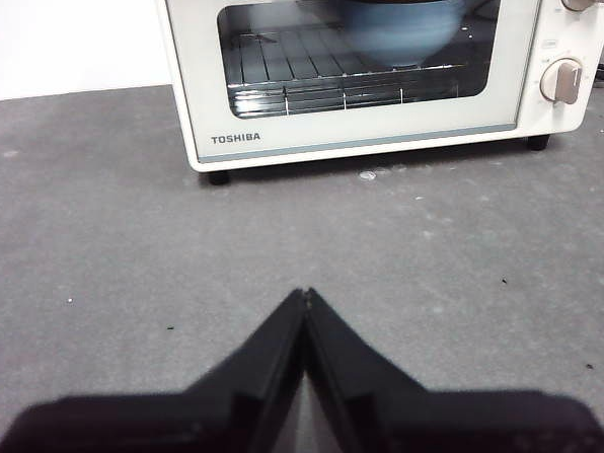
Input: Tell me how to nudge the arm so it's aiming right at the oven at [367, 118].
Output: Right: 54 millimeters, then up: 7 millimeters.
Input: depth from camera for the oven
Output: Approx. 397 millimeters.
